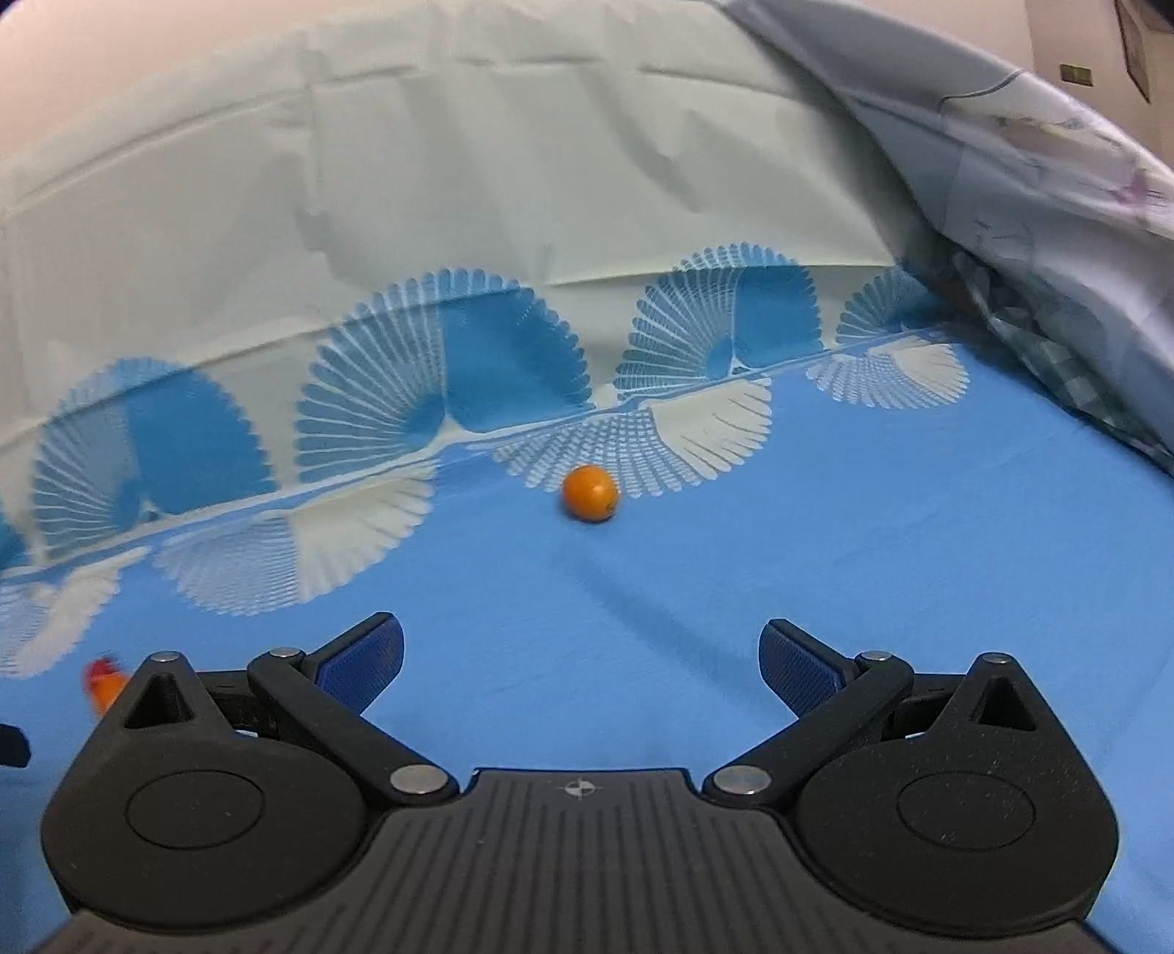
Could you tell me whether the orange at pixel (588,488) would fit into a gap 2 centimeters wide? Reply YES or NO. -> NO.
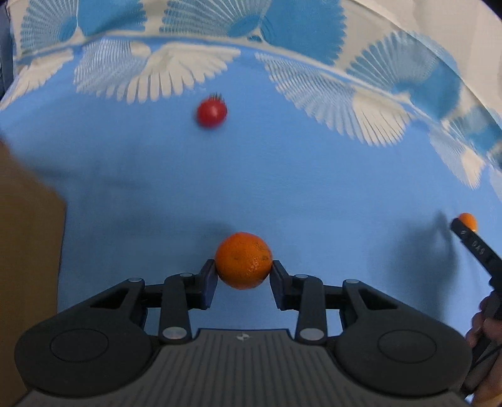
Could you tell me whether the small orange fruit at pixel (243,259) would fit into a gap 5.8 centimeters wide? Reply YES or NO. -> YES.
